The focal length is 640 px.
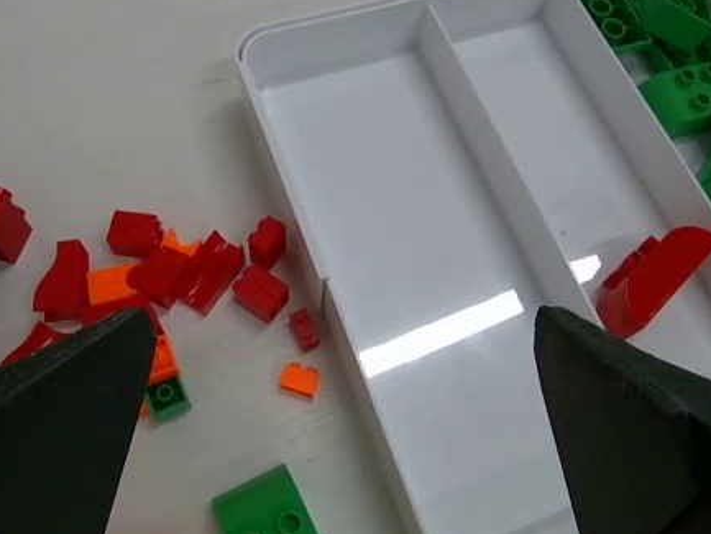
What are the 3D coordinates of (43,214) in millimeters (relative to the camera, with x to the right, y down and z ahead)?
(-147, -25, 304)

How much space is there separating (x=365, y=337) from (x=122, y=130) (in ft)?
0.538

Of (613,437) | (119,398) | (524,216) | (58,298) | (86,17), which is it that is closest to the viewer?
(613,437)

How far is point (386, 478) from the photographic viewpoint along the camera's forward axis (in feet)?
0.877

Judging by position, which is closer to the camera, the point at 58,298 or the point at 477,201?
the point at 58,298

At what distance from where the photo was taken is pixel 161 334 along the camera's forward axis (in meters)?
0.275

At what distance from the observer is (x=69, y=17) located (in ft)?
1.163

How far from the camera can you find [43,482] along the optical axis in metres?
0.103

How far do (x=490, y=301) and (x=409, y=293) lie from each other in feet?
0.125

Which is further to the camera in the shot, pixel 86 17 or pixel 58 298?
pixel 86 17

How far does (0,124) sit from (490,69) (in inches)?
10.18

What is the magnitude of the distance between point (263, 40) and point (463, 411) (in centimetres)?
19.8

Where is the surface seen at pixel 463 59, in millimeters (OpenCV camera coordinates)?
(61, -116, 355)

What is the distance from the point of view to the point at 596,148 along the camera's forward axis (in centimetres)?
33.8

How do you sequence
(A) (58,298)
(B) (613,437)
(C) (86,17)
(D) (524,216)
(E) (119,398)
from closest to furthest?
(B) (613,437) → (E) (119,398) → (A) (58,298) → (D) (524,216) → (C) (86,17)

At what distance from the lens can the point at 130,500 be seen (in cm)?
25.6

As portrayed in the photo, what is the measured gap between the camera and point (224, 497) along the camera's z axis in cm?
25.3

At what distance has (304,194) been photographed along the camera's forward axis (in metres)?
0.314

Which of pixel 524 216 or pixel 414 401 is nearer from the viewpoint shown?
pixel 414 401

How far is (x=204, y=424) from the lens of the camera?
0.270 m

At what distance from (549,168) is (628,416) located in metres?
0.252

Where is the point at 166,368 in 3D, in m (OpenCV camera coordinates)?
(-0.076, 0.041, 0.262)

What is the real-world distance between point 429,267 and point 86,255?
156mm
